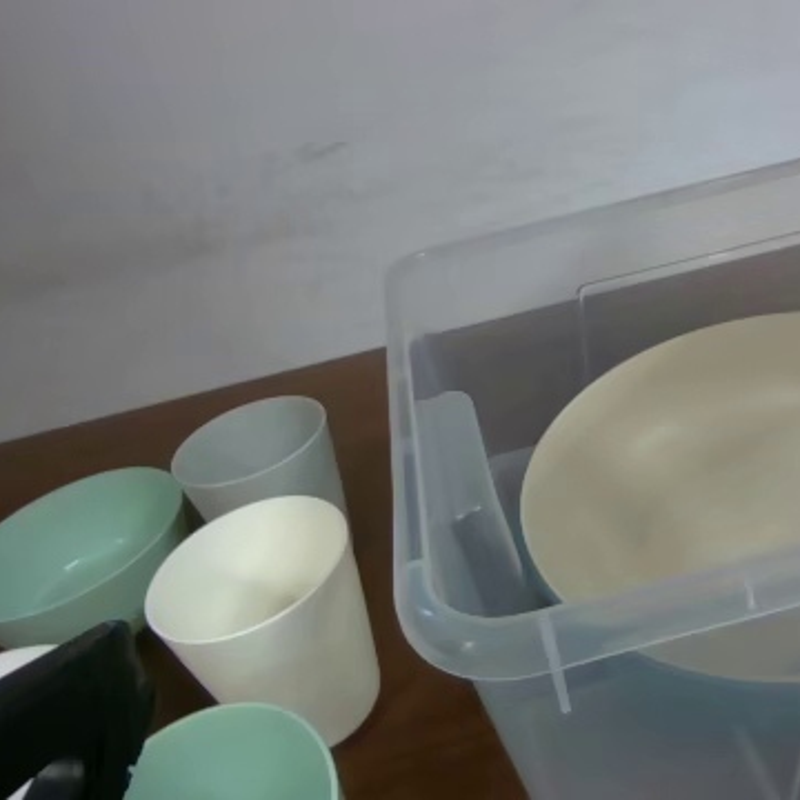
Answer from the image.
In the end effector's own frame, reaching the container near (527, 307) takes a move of 0.015 m right, 0.056 m down and 0.306 m forward.
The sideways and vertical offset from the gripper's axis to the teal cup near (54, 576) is 0.259 m left and 0.202 m down.
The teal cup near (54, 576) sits 0.417 m from the gripper's fingertips.
